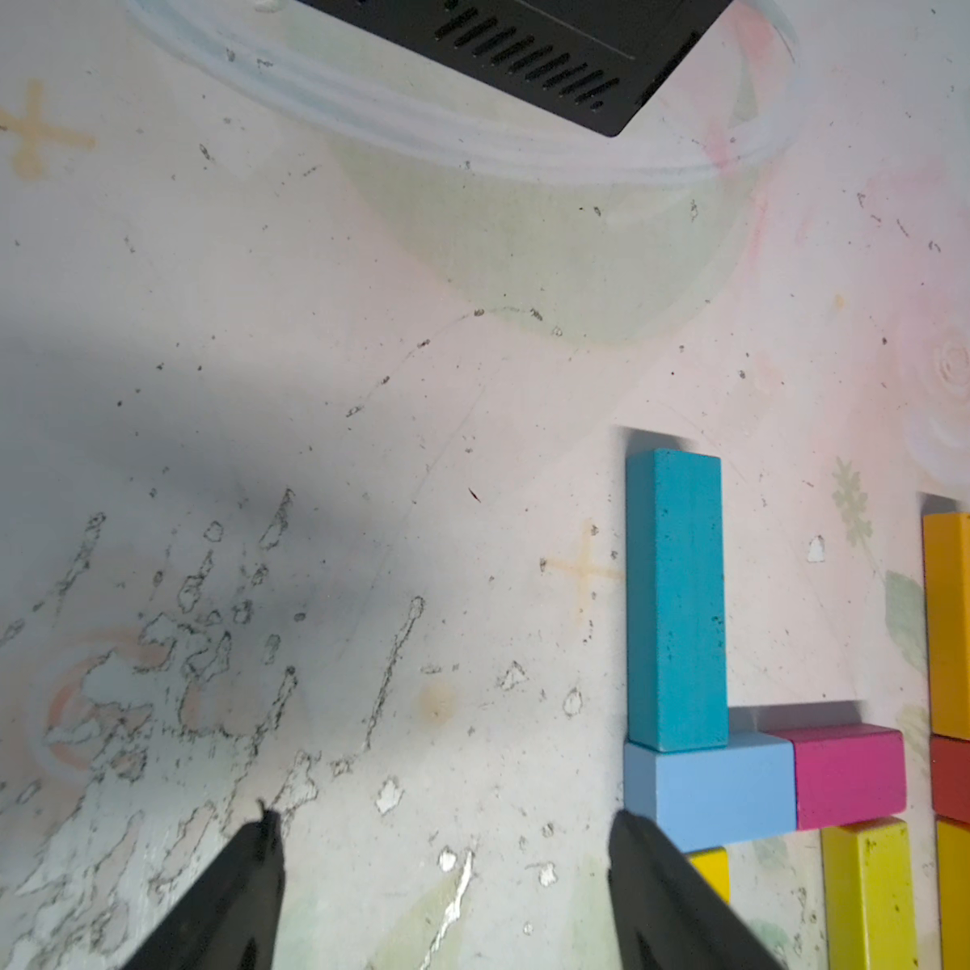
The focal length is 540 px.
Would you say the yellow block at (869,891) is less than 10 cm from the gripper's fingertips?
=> Nope
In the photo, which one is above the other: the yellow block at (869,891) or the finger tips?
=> The finger tips
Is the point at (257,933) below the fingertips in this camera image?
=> Yep
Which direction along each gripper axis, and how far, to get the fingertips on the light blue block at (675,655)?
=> 7.0 cm to the right, 2.7 cm down, 6.9 cm forward
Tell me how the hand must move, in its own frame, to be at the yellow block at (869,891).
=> 15.0 cm to the right, 11.3 cm down, 5.2 cm forward
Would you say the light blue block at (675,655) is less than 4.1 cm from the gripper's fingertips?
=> Nope
